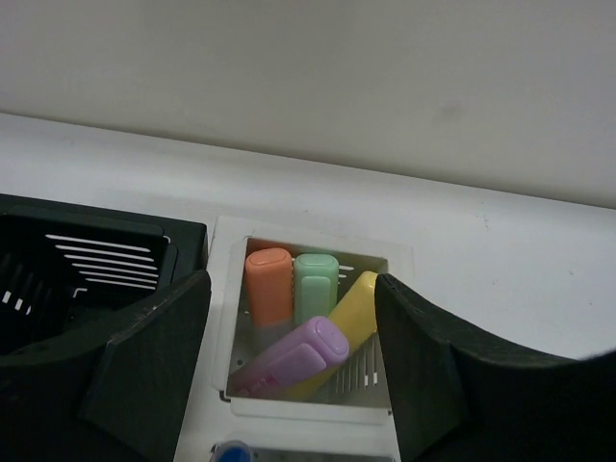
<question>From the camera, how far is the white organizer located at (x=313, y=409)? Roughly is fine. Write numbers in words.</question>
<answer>Sixteen centimetres.</answer>
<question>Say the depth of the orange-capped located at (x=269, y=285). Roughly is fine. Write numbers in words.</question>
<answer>Eighteen centimetres.</answer>
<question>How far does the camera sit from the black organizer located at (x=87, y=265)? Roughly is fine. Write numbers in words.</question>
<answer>Twenty-one centimetres.</answer>
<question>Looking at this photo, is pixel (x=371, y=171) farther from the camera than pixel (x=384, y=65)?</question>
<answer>Yes.</answer>
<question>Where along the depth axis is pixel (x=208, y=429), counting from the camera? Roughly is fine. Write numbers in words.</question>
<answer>Fifteen centimetres.</answer>
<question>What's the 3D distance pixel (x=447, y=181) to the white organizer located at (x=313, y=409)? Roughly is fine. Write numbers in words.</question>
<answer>Thirty-two centimetres.</answer>
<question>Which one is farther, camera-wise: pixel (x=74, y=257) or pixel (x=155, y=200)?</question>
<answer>Pixel (x=155, y=200).</answer>
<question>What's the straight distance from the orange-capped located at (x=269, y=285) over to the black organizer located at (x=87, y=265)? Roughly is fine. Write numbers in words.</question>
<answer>Eleven centimetres.</answer>
